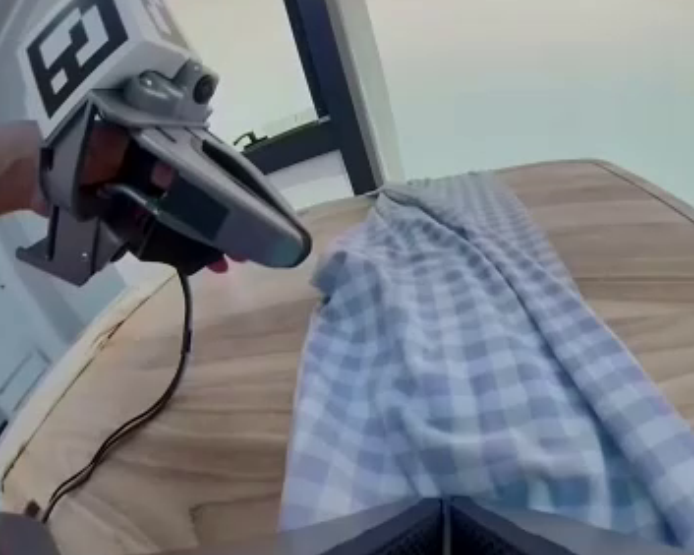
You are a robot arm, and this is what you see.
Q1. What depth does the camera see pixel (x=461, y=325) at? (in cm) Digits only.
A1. 15.5

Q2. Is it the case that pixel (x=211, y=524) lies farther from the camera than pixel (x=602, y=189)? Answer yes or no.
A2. no

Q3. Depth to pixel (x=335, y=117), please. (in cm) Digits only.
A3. 86.7

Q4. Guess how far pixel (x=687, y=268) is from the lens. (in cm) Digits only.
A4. 13.6

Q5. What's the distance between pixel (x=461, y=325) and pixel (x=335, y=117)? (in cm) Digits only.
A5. 86.8

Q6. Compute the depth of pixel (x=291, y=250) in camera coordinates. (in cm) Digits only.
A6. 17.2

